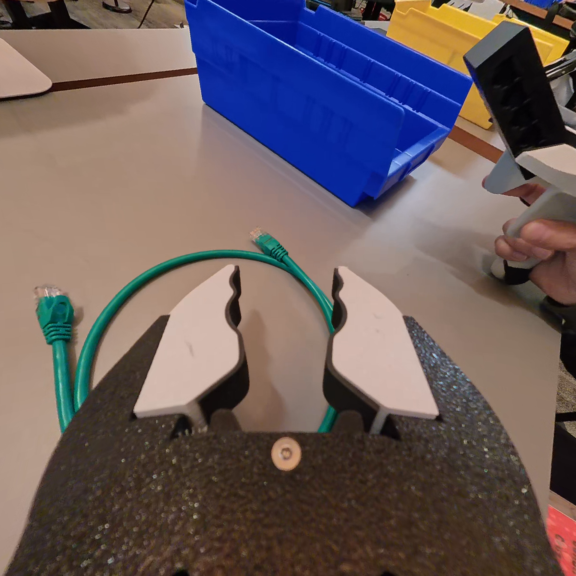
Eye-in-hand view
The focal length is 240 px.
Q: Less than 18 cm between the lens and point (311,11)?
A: Nope.
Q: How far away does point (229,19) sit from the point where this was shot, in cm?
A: 23.3 cm.
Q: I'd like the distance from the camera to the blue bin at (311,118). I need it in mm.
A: 241 mm.
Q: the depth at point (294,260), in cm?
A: 21.9 cm.
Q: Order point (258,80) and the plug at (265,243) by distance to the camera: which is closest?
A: The plug at (265,243).
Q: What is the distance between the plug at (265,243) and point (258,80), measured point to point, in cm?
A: 18.8 cm.
